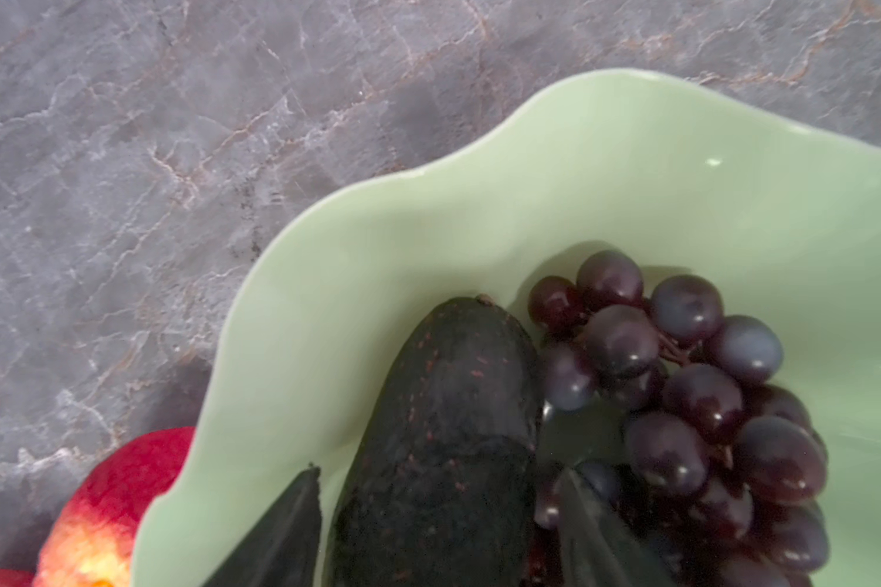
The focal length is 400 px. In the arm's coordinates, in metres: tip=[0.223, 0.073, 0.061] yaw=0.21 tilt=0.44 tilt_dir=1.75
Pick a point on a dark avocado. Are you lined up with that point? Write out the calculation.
Dark avocado: at (442, 446)
Where the gripper would land: (433, 493)
Gap right in the image ≈ 0.003 m
Gap up in the image ≈ 0.012 m
Image right, in the arm's axes = (cos(yaw), sin(yaw)) = (cos(0.21), sin(0.21)) = (0.978, 0.208)
Image up, in the arm's axes = (-sin(yaw), cos(yaw)) = (-0.208, 0.978)
Move = gap right * image right + gap up * image up = 0.003 * (0.978, 0.208) + 0.012 * (-0.208, 0.978) = (0.000, 0.012) m
Goal = tip + move = (0.223, 0.073) + (0.000, 0.012) = (0.223, 0.085) m
Distance to move = sqrt(0.000^2 + 0.012^2) = 0.012 m
Lined up (within 0.02 m)? 0.012 < 0.02, so yes
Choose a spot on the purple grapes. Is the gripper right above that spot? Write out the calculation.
Purple grapes: at (710, 404)
Where the gripper would land: (433, 493)
Gap right in the image ≈ 0.070 m
Gap up in the image ≈ 0.017 m
Image right, in the arm's axes = (cos(yaw), sin(yaw)) = (cos(0.21), sin(0.21)) = (0.978, 0.208)
Image up, in the arm's axes = (-sin(yaw), cos(yaw)) = (-0.208, 0.978)
Move = gap right * image right + gap up * image up = 0.070 * (0.978, 0.208) + 0.017 * (-0.208, 0.978) = (0.065, 0.031) m
Goal = tip + move = (0.223, 0.073) + (0.065, 0.031) = (0.288, 0.104) m
Distance to move = sqrt(0.065^2 + 0.031^2) = 0.072 m
Lined up (within 0.02 m)? 0.072 >= 0.02, so no
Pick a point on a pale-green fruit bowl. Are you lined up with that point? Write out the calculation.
Pale-green fruit bowl: at (600, 172)
Where the gripper would land: (433, 493)
Gap right in the image ≈ 0.041 m
Gap up in the image ≈ 0.071 m
Image right, in the arm's axes = (cos(yaw), sin(yaw)) = (cos(0.21), sin(0.21)) = (0.978, 0.208)
Image up, in the arm's axes = (-sin(yaw), cos(yaw)) = (-0.208, 0.978)
Move = gap right * image right + gap up * image up = 0.041 * (0.978, 0.208) + 0.071 * (-0.208, 0.978) = (0.025, 0.078) m
Goal = tip + move = (0.223, 0.073) + (0.025, 0.078) = (0.248, 0.151) m
Distance to move = sqrt(0.025^2 + 0.078^2) = 0.082 m
Lined up (within 0.02 m)? 0.082 >= 0.02, so no
